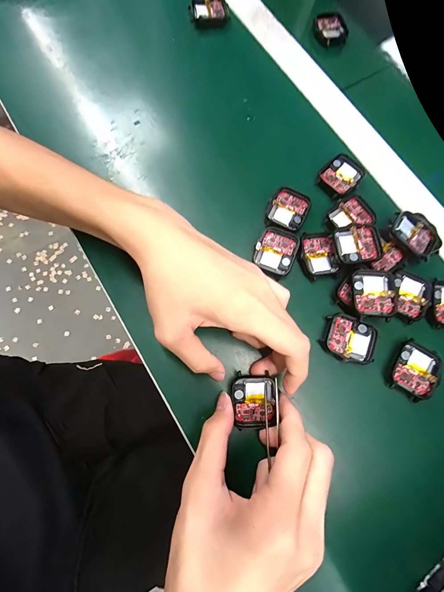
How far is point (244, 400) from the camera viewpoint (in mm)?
224

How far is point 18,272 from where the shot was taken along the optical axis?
1011 mm

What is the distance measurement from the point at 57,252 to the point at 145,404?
0.901 metres

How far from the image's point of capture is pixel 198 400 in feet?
0.748

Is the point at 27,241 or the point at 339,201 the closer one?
the point at 339,201

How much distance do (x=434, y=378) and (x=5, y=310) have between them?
4.040 ft

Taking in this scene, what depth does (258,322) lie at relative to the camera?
0.582ft

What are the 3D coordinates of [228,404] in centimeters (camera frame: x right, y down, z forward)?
(0.5, 8.8, 21.6)

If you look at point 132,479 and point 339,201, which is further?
point 132,479

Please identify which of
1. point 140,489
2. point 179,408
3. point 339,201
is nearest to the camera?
point 179,408

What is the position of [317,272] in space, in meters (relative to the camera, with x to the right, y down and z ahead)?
(0.090, -0.023, 0.254)

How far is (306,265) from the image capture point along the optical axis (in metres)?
0.253

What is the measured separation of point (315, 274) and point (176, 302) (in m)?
0.138

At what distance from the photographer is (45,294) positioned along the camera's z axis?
99.4cm

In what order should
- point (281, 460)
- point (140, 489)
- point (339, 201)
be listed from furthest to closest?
point (140, 489), point (339, 201), point (281, 460)

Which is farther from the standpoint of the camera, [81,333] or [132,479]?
[81,333]

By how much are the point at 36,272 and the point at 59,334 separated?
256mm

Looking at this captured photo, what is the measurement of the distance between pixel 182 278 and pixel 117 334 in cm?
86.4

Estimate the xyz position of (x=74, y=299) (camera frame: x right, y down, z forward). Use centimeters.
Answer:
(-54.6, 1.4, 99.7)

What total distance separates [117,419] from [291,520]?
0.952ft

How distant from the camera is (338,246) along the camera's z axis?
252mm

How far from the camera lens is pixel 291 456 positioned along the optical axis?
170 mm

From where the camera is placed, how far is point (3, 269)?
1017 millimetres
